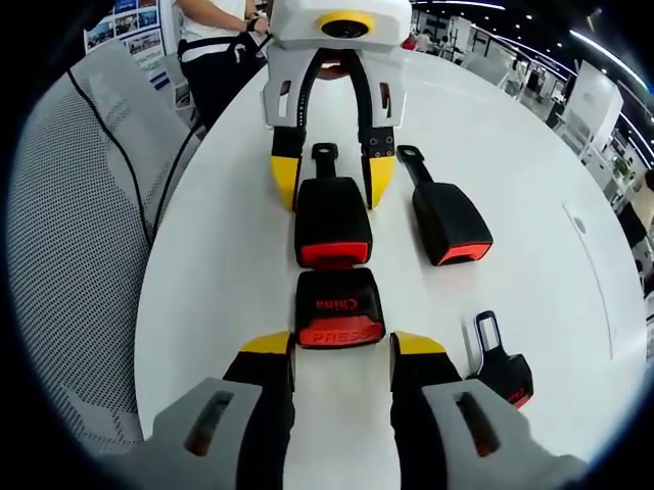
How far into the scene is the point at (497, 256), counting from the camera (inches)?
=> 6.6 inches.
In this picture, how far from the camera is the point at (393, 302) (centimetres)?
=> 14.4 centimetres.
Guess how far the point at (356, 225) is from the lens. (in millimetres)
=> 144 millimetres.
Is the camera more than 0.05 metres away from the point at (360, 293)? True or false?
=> True.
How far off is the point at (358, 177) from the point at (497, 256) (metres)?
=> 0.161 metres.
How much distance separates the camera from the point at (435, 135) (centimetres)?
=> 27.2 centimetres.
